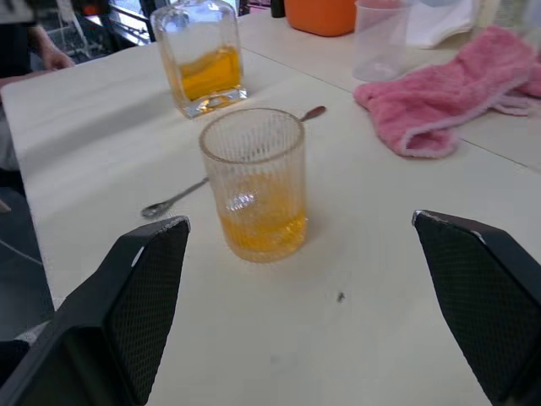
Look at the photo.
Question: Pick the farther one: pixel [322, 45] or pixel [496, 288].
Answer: Pixel [322, 45]

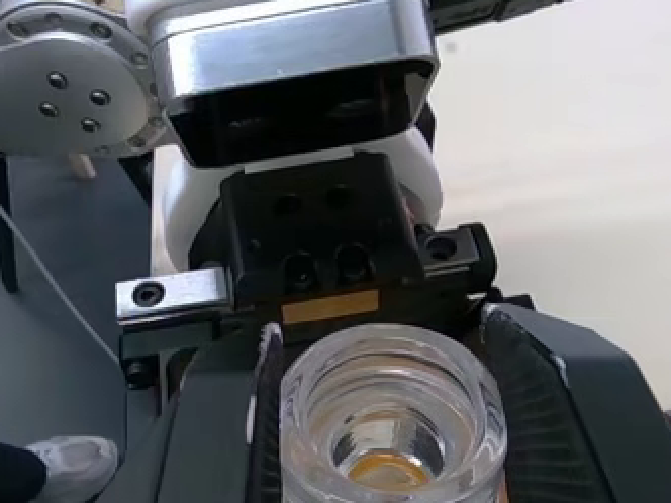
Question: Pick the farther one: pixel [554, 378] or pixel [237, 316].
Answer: Pixel [237, 316]

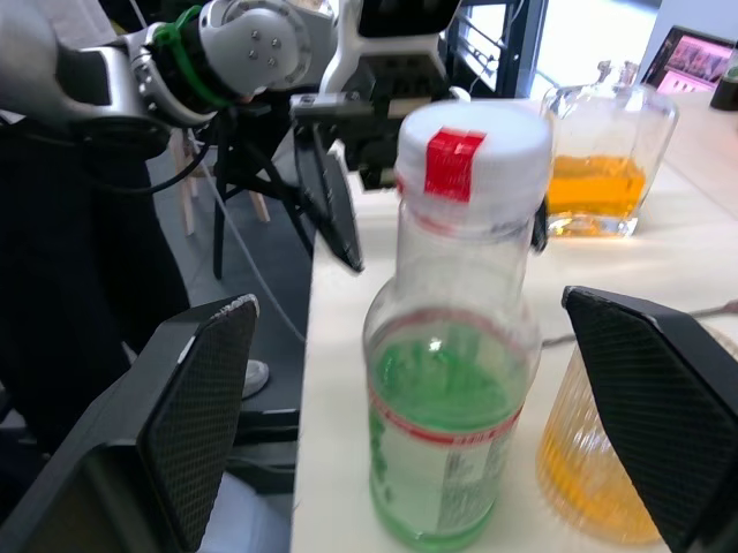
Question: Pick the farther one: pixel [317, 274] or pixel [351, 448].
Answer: Pixel [317, 274]

